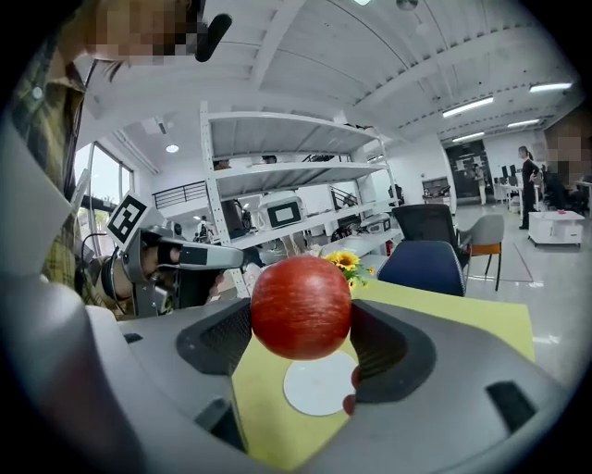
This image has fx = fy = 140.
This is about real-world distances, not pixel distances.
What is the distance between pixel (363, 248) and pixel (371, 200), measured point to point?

Around 1112 millimetres.

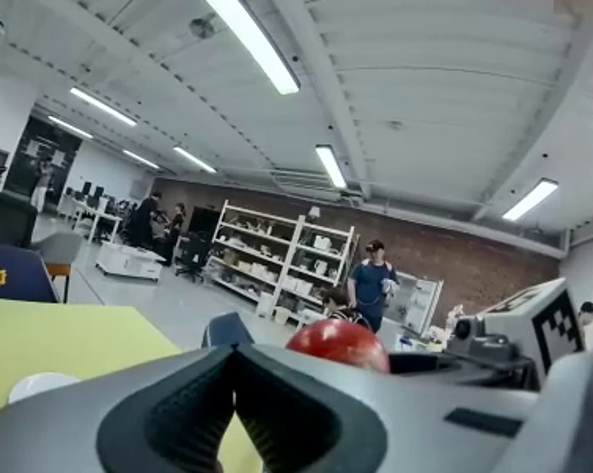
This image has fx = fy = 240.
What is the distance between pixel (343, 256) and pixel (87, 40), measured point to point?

Around 5016 millimetres.

